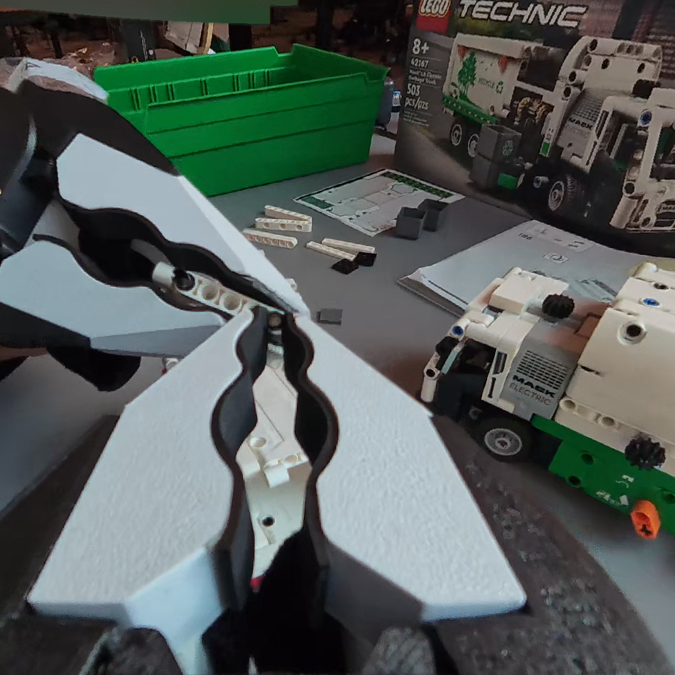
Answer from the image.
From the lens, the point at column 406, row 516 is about 7.5 cm away.
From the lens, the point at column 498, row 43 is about 49.3 cm away.
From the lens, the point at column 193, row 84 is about 66.0 cm away.
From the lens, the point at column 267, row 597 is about 19.4 cm away.
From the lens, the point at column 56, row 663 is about 5.2 cm away.
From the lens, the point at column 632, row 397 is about 21.7 cm away.
